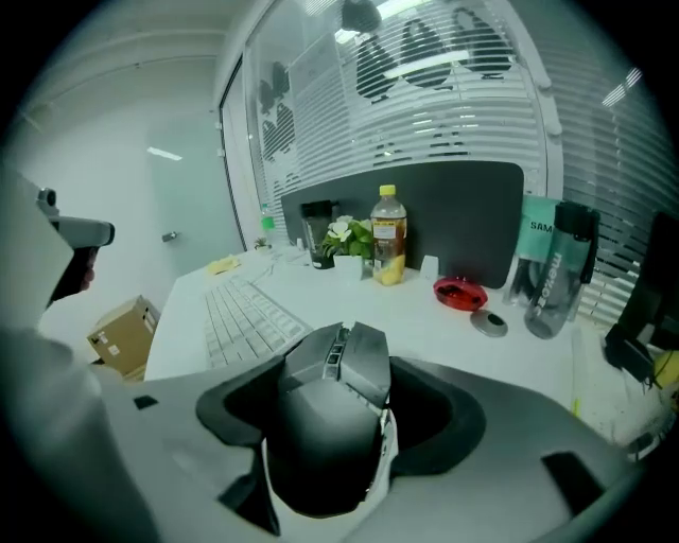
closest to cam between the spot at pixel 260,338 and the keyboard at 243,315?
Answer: spot at pixel 260,338
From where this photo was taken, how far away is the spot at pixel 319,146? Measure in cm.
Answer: 50
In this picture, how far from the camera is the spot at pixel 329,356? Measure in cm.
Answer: 9
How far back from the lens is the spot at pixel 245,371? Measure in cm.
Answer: 7
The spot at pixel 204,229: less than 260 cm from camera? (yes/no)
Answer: yes
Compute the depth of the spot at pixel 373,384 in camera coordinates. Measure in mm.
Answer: 71
